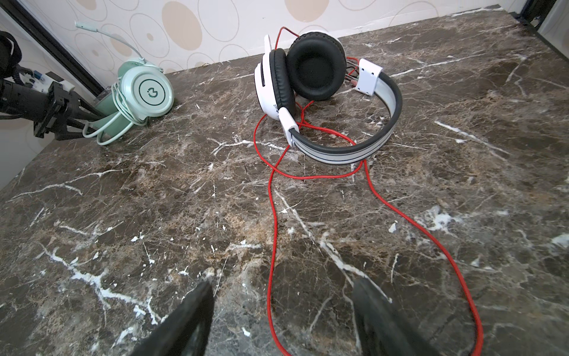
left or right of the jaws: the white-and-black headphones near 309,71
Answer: right
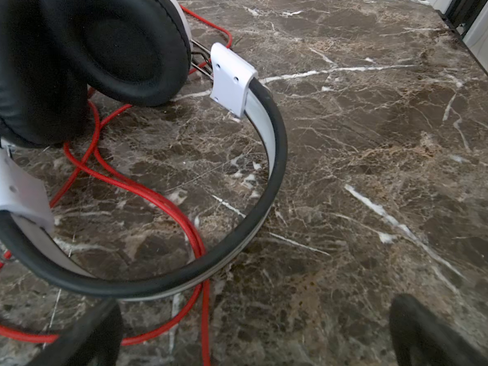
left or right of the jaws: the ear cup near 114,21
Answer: left
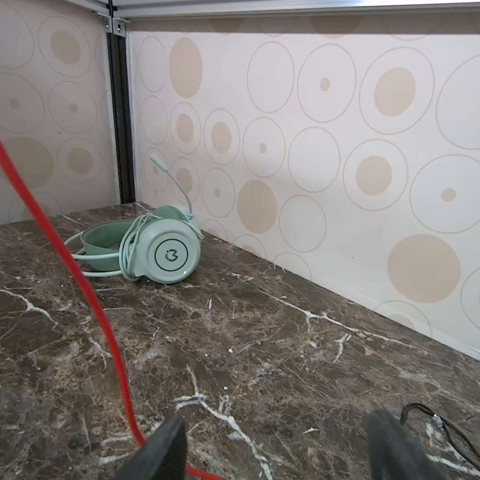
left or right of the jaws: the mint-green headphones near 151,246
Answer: left
